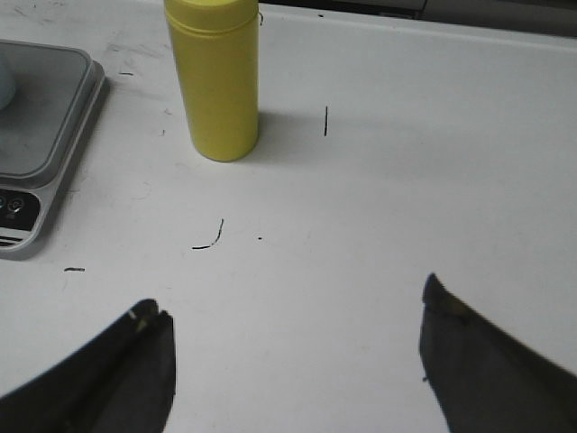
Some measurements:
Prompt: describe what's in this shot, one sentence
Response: A white tabletop with a few dark marks, a yellow cylindrical container near the top, a grey scale partly in view on the left, and two dark gripper fingers at the bottom.

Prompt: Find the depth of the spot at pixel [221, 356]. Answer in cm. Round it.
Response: 33

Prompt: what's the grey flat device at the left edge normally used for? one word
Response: Weighing

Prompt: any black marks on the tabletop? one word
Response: Yes

